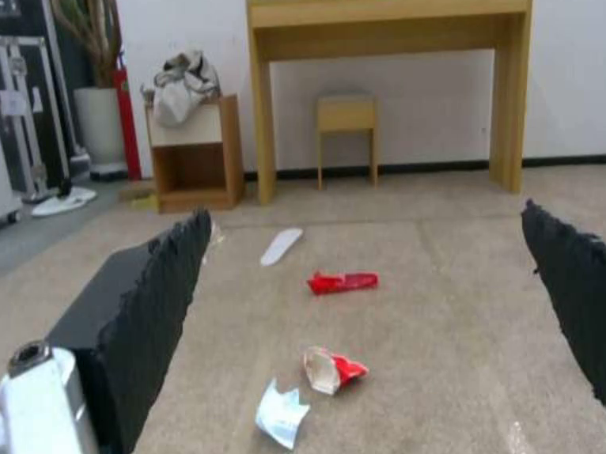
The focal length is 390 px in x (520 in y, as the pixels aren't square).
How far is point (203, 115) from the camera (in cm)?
193.4
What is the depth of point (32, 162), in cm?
229.7
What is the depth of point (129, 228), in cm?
187.1
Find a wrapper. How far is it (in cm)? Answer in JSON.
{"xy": [343, 282], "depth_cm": 125.2}
